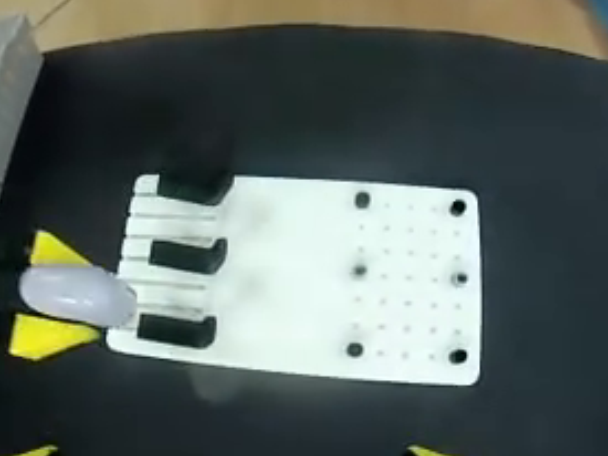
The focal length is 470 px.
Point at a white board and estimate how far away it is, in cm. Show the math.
Pixel: (330, 286)
Opposite edges: (291, 373), (303, 179)
Apparent span = √((303 − 291)² + (373 − 179)²) = 194 px
True span ≈ 15.8 cm
Distance from the camera = focal length × true span ÷ apparent span = 470 × 15.8 ÷ 194 = 38.3 cm
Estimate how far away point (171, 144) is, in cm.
41.5
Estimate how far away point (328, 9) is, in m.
1.336
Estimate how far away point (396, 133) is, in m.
0.381
